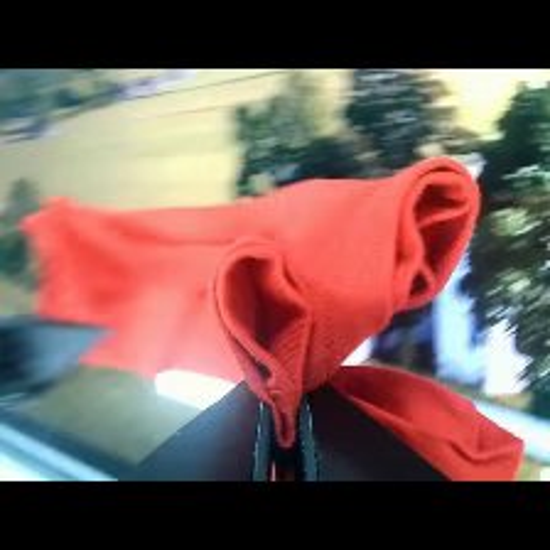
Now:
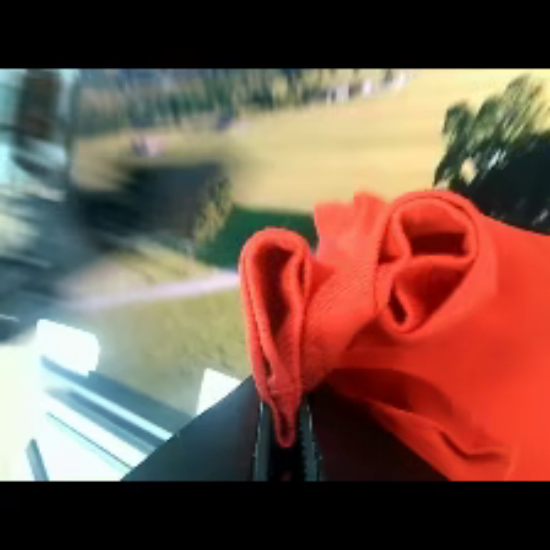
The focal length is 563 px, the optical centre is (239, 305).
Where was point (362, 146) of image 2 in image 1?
[175, 152]
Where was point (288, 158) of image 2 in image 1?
[115, 167]
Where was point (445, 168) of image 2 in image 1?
[246, 172]
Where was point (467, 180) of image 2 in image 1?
[265, 184]
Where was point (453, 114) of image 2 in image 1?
[247, 116]
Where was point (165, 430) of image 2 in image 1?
[49, 451]
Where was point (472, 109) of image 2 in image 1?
[262, 110]
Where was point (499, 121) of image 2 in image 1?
[285, 122]
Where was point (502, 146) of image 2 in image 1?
[289, 148]
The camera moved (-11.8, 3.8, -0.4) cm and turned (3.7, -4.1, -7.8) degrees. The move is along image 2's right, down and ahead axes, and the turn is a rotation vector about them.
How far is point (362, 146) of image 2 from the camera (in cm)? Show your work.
Match in image 1: (175, 152)
Lens distortion: small
Corrected for the turn = (175, 152) rotated by (-3.7, 4.1, 7.8) degrees = (235, 187)
Parallax in x = 235 - 362 = -127 px
Pixels from centre = 235 - 239 = -4 px
Depth = (focal length · move right - pixels from centre · move ahead) / parallax = (563 · (-11.8) - (-4) · (-0.4)) / (-127) = (-6643.4 - 1.6) / (-127) = -6645 / (-127) = 52.3 cm
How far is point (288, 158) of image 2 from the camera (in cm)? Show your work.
Match in image 1: (115, 167)
Lens distortion: small
Corrected for the turn = (115, 167) rotated by (-3.7, 4.1, 7.8) degrees = (175, 194)
Parallax in x = 175 - 288 = -113 px
Pixels from centre = 175 - 239 = -64 px
Depth = (focal length · move right - pixels from centre · move ahead) / parallax = (563 · (-11.8) - (-64) · (-0.4)) / (-113) = (-6643.4 - 25.6) / (-113) = -6669 / (-113) = 59.0 cm
